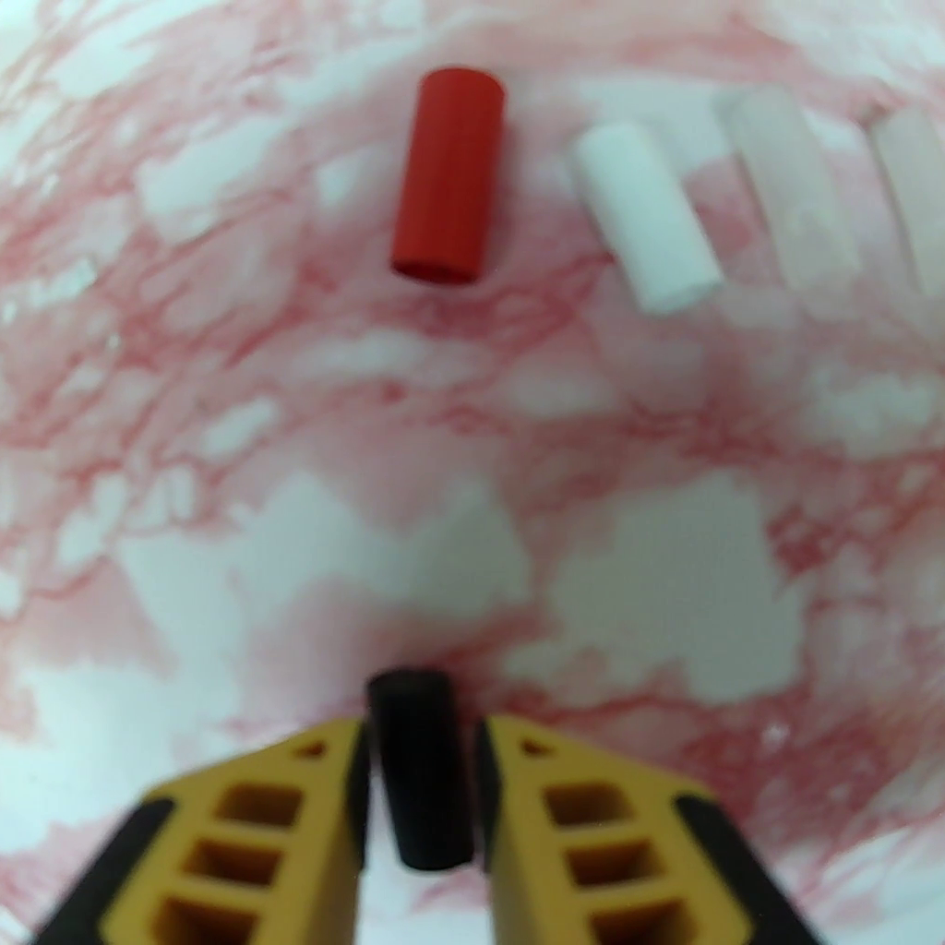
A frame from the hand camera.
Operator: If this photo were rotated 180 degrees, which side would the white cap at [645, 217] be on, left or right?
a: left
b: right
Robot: a
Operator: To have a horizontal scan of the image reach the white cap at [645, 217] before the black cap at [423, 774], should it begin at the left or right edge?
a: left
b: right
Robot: b
